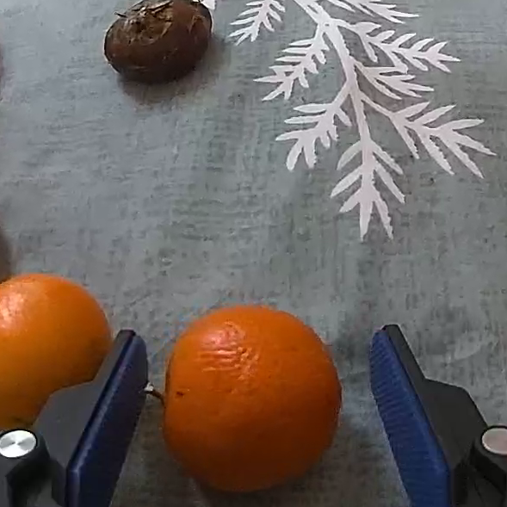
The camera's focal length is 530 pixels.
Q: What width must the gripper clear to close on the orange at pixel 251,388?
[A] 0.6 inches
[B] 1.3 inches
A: B
